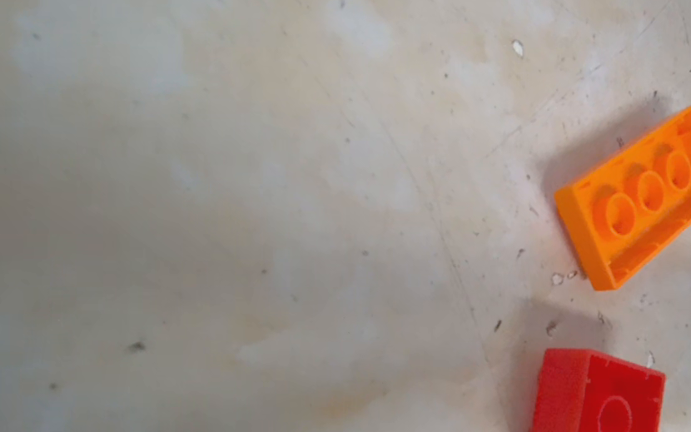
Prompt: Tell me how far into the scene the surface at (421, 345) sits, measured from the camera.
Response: The surface at (421, 345) sits about 14.1 cm away.

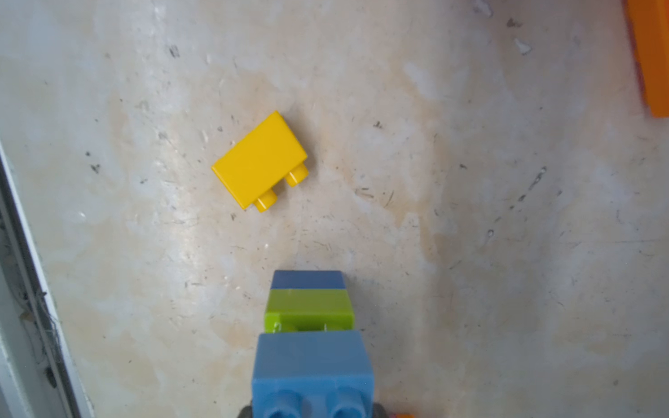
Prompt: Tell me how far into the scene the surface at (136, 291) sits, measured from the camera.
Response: The surface at (136, 291) sits about 13.1 cm away.

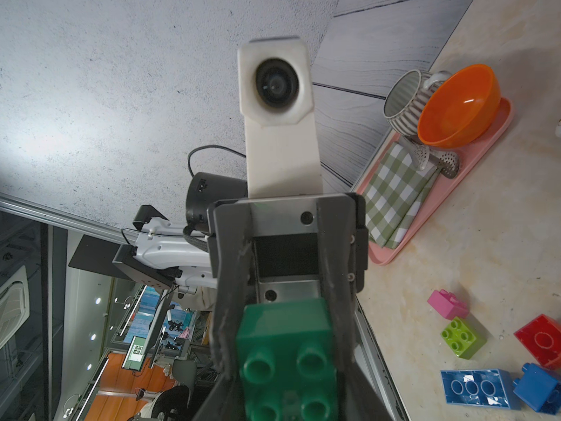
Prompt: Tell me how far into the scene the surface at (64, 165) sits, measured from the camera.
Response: The surface at (64, 165) sits about 62.6 cm away.

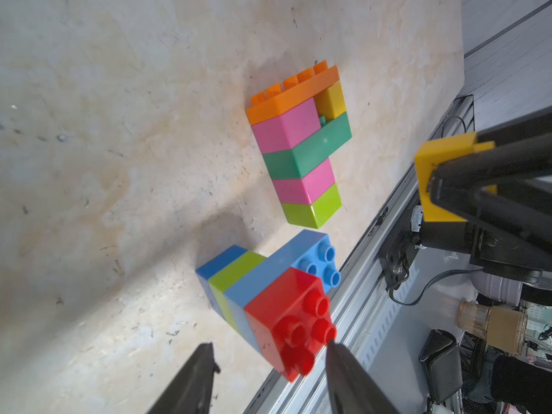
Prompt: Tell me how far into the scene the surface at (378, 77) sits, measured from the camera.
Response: The surface at (378, 77) sits about 25.6 cm away.

